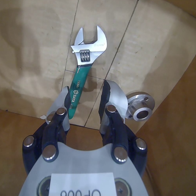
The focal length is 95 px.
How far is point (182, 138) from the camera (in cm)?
11.5
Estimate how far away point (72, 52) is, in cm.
11.3
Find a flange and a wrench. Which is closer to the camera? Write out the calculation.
Flange: at (139, 107), depth ≈ 14.0 cm
Wrench: at (87, 47), depth ≈ 11.0 cm
Compare the depths: 11.0 < 14.0
Closer: wrench
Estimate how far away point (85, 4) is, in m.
0.093
